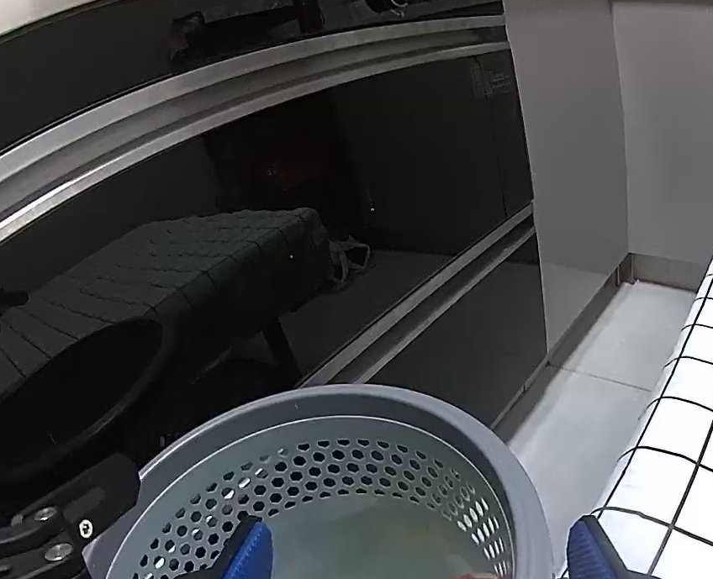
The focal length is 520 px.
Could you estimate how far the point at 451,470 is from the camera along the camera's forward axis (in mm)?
282

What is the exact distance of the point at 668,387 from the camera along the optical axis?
276mm

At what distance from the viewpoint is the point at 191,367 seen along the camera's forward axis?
397 mm

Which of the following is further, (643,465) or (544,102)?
(544,102)

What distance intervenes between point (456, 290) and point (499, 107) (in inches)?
10.26

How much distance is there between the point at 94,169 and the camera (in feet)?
1.037

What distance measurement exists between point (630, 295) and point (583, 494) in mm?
631

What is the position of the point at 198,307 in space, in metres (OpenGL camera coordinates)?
(-0.124, -0.011, -0.395)

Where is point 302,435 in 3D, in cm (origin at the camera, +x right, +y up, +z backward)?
(-3.8, -9.7, -33.8)

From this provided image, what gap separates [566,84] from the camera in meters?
0.797

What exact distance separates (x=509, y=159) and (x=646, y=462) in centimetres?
53.8

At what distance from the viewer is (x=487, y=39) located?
61.7 cm

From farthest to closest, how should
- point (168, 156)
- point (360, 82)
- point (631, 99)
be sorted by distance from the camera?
1. point (631, 99)
2. point (360, 82)
3. point (168, 156)

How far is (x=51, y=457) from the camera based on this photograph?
32.1cm

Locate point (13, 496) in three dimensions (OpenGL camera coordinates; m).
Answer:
(-0.264, -0.134, -0.304)

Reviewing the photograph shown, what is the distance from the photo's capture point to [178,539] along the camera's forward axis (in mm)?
310

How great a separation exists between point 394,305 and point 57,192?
0.364 m

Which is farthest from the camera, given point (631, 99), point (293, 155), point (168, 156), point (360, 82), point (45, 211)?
point (631, 99)

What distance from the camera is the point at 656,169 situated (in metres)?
1.025

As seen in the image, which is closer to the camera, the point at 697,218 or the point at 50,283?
the point at 50,283

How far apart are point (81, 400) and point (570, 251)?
0.820 m

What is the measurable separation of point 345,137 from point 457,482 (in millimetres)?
330

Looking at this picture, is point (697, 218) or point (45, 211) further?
point (697, 218)
